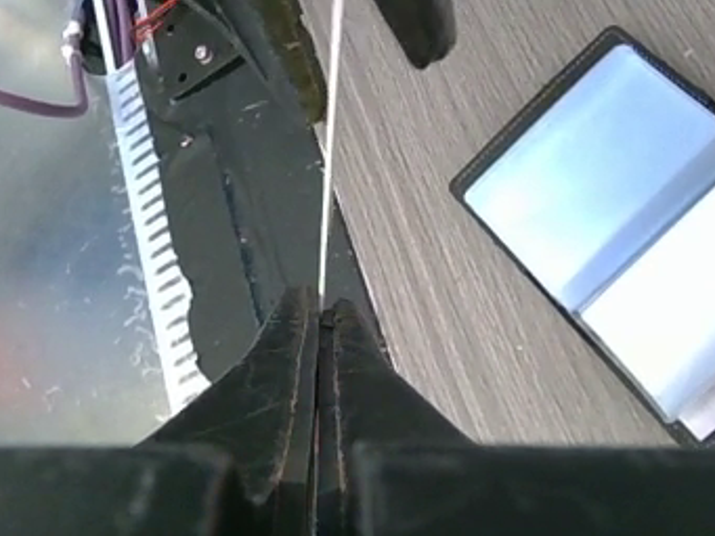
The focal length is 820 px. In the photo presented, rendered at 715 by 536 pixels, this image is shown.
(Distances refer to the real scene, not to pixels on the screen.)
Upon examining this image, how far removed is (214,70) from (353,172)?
0.119 m

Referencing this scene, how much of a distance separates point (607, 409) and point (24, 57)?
0.469m

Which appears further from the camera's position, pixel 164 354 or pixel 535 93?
pixel 164 354

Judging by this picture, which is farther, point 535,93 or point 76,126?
point 76,126

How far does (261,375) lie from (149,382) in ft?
1.193

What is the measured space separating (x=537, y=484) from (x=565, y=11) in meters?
0.374

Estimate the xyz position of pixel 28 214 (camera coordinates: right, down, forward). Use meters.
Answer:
(-0.217, -0.036, 0.533)

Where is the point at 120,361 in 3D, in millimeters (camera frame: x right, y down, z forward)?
(-133, 52, 462)

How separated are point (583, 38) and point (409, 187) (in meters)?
0.105

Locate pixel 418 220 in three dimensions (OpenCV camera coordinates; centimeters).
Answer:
(2.9, -2.3, 39.0)

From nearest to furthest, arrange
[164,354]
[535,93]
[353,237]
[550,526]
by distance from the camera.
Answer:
[550,526] → [535,93] → [353,237] → [164,354]

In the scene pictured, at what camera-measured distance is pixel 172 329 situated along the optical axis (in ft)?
1.469

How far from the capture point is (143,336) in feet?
1.500

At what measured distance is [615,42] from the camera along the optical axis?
1.171 feet

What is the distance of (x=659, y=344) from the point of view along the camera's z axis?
318mm

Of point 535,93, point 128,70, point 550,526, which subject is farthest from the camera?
point 128,70

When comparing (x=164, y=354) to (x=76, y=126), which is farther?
(x=76, y=126)

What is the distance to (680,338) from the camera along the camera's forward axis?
315 millimetres

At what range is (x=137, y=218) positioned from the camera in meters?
0.481

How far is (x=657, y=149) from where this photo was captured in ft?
1.093

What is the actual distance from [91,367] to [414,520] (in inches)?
18.42

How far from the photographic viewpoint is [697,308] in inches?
12.36

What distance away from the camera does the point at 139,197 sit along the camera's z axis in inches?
19.05
